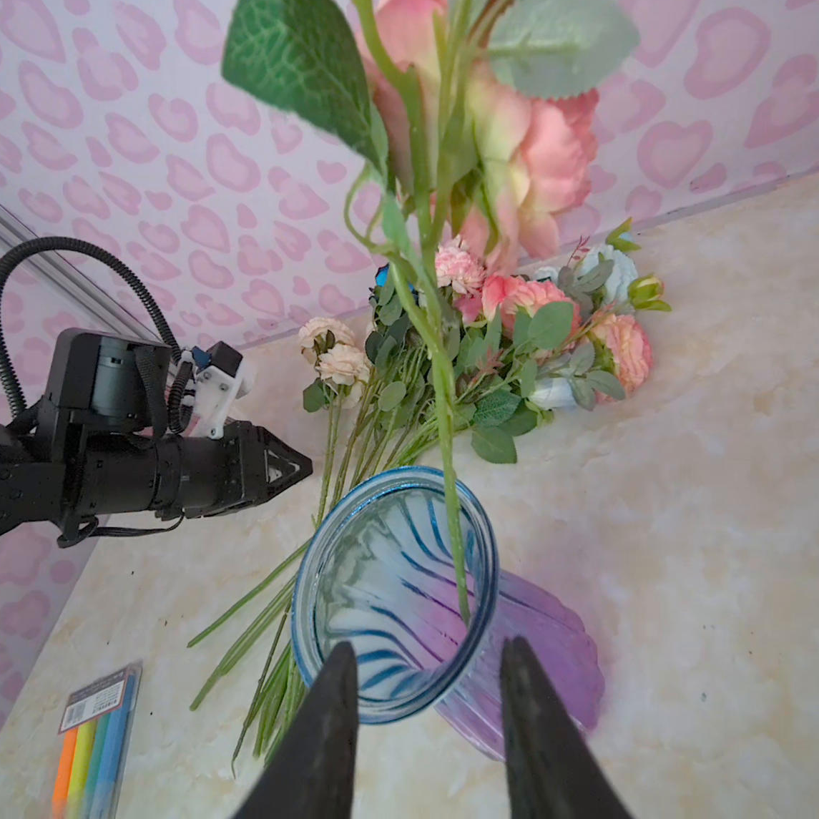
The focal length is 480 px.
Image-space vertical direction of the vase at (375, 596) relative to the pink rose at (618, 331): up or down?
Down
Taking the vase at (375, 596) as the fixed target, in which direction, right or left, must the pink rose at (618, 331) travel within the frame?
Left
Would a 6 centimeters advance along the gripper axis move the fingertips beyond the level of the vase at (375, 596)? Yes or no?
No
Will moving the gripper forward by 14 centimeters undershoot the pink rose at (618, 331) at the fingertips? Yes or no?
Yes
